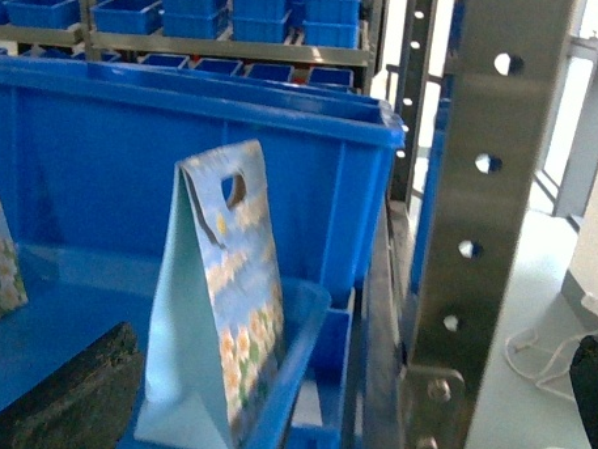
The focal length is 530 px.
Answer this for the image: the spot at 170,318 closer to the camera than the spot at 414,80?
Yes.
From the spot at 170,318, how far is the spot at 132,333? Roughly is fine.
Roughly 17 centimetres.
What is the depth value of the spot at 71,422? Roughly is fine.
Roughly 7 centimetres.
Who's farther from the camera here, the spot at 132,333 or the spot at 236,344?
The spot at 236,344.
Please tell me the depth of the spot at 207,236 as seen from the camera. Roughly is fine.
Roughly 26 centimetres.
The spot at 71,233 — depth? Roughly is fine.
Roughly 48 centimetres.
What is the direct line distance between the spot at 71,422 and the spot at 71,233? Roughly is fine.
Roughly 45 centimetres.
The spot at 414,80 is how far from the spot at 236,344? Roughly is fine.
Roughly 69 centimetres.
